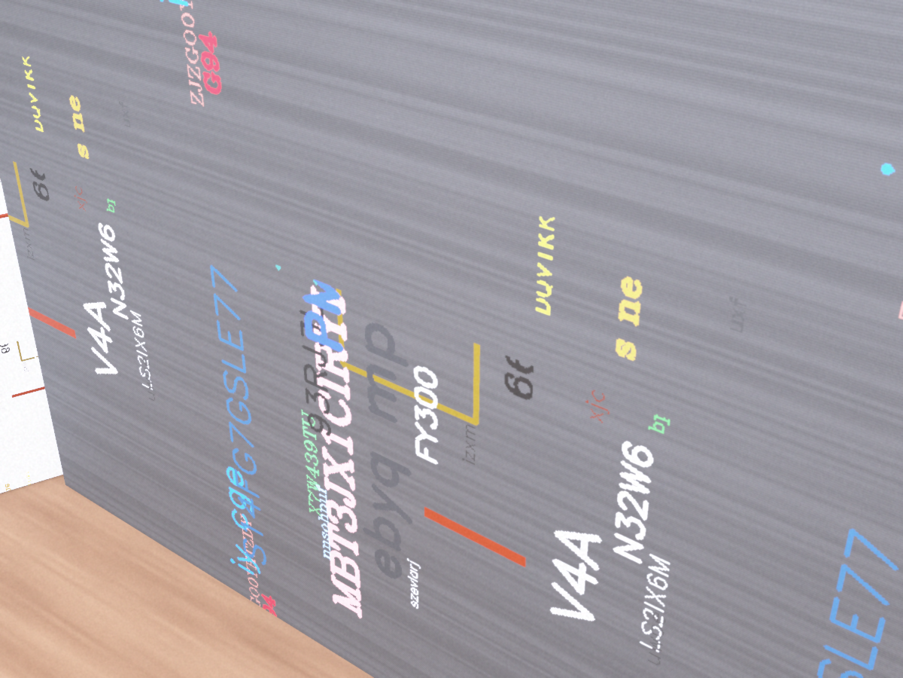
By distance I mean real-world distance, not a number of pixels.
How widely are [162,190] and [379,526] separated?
0.091 meters

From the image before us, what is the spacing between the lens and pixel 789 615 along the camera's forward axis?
0.197 m

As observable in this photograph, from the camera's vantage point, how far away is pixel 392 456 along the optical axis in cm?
24.9

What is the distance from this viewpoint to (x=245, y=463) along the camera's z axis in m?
0.287

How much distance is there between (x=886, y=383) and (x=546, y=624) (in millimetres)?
99

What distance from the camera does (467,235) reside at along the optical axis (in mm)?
209

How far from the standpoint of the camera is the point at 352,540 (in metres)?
0.271

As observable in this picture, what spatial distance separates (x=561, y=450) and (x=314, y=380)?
66mm

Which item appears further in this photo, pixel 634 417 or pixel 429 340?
pixel 429 340

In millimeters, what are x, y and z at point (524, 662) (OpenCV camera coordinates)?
(16, 70, 249)

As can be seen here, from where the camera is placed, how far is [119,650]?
299mm

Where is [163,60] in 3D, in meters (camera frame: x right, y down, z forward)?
(-0.061, -0.059, 0.243)

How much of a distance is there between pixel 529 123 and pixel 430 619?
0.413ft

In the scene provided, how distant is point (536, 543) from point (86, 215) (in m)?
0.141

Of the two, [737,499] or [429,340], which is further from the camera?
[429,340]

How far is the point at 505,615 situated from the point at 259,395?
0.077 m

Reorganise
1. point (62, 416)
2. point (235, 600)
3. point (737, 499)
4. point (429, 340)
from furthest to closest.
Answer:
point (62, 416), point (235, 600), point (429, 340), point (737, 499)

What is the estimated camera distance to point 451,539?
248mm

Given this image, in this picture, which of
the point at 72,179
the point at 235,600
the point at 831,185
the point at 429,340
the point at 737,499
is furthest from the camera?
the point at 235,600

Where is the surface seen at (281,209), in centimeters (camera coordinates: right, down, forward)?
(-3.5, -2.7, 23.9)

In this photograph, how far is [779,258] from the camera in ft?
0.561

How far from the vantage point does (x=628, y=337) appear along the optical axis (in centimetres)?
19.5
